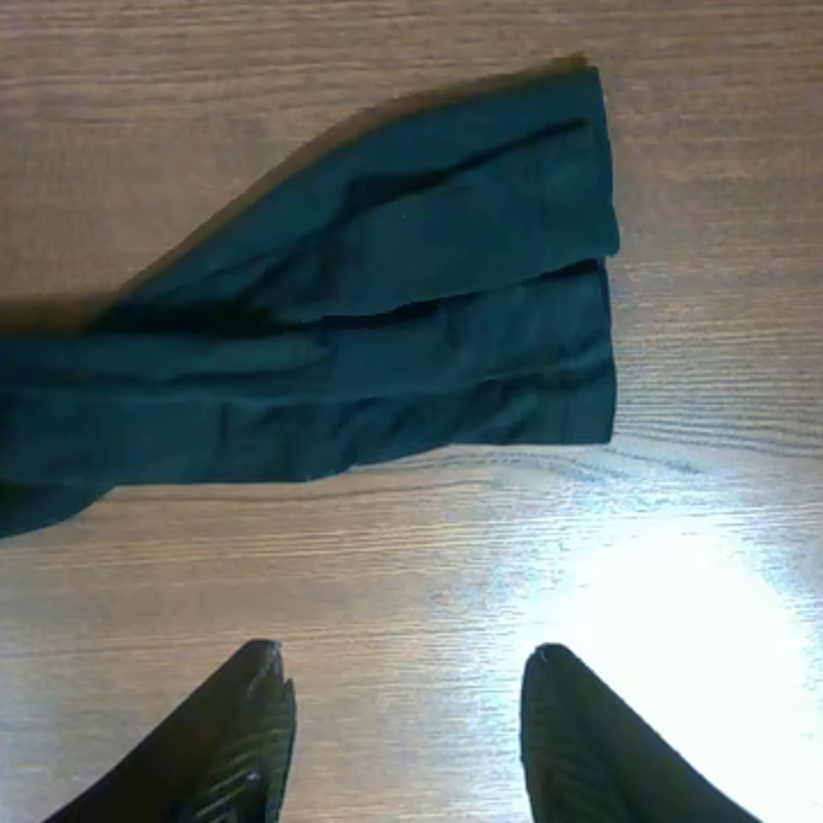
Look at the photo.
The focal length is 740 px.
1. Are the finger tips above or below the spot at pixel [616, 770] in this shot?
Above
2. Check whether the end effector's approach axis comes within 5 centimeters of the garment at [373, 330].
Yes
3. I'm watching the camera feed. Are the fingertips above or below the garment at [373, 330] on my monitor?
Below
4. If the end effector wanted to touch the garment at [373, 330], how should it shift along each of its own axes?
Left: 1.5 centimeters / down: 3.0 centimeters / forward: 22.9 centimeters
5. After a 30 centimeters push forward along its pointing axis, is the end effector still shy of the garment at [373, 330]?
No
